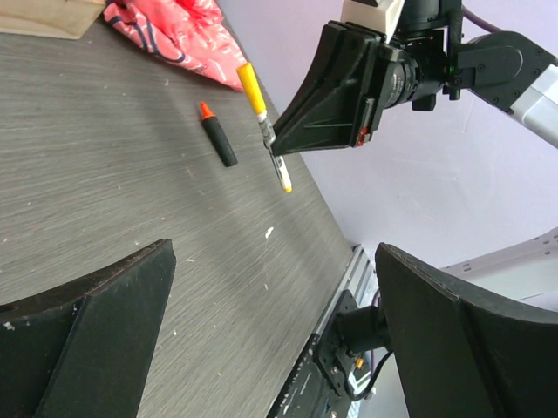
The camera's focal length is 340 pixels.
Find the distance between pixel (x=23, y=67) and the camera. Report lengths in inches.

11.3 in

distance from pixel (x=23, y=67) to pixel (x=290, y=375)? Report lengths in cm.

41.1 cm

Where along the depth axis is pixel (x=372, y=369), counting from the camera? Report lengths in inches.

22.1 in

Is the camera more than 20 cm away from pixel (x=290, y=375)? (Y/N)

Y

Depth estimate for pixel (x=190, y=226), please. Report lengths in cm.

37.2 cm

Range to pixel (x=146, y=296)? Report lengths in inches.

4.6 in

